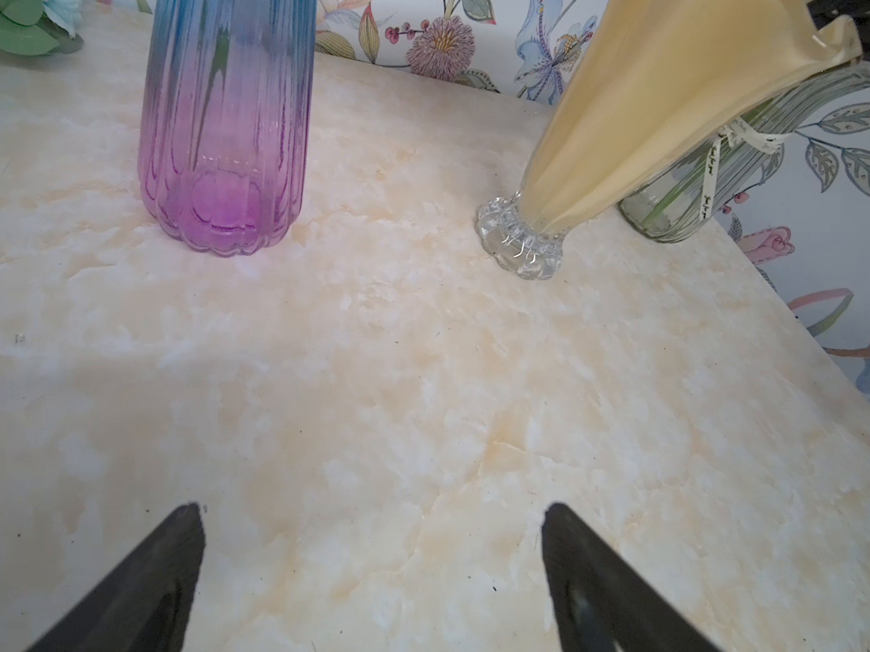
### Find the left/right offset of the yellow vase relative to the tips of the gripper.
Right 17.7 cm.

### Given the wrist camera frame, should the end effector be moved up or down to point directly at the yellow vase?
Up.

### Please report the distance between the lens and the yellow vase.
21.8 cm.

